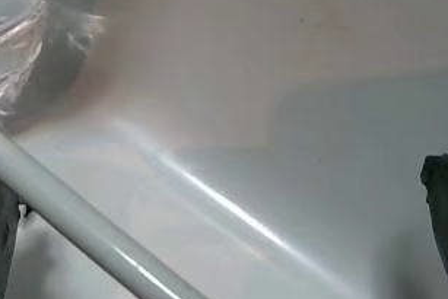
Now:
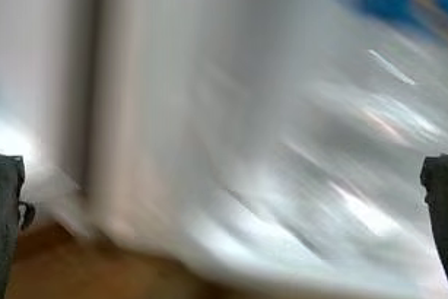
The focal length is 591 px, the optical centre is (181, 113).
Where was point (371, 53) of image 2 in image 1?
out of view
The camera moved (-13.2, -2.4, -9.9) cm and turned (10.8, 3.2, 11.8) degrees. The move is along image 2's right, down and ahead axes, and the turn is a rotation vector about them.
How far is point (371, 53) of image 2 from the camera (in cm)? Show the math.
Match in image 1: out of view, so can't triangulate
Depth: about 22.3 cm
